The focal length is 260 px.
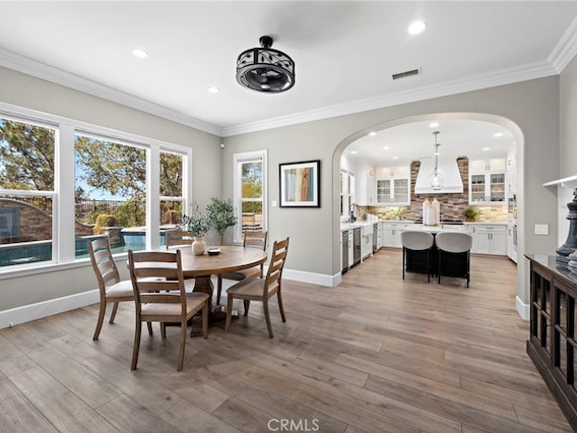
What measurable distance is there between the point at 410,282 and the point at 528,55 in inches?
131

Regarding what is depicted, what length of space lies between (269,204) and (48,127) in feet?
10.3

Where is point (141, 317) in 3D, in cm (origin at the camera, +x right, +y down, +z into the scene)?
(-115, 80, 204)

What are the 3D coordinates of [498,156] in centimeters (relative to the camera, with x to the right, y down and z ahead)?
(571, -164, 695)

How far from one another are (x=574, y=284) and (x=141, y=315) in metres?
2.84

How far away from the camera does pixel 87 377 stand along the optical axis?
6.35ft

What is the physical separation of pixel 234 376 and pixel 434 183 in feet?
21.9

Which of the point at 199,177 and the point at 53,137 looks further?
the point at 199,177

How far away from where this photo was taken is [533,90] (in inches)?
112

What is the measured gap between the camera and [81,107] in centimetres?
330

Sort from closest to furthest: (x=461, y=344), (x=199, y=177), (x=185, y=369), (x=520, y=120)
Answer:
(x=185, y=369) → (x=461, y=344) → (x=520, y=120) → (x=199, y=177)

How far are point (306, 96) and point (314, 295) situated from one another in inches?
113

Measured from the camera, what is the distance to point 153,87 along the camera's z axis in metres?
3.48

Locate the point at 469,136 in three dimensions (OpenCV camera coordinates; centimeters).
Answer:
(385, -169, 543)

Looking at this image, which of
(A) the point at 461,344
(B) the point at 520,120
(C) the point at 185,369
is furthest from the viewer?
(B) the point at 520,120

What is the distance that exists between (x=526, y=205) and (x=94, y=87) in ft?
17.8

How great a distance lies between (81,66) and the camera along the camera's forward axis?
2.94 m

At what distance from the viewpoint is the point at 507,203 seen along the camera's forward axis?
6.75 metres

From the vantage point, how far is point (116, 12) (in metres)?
2.13

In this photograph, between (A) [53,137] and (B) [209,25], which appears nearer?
(B) [209,25]

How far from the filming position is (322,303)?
3.44 metres

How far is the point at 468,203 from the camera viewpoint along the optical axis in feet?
24.2

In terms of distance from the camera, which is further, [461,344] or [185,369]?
[461,344]
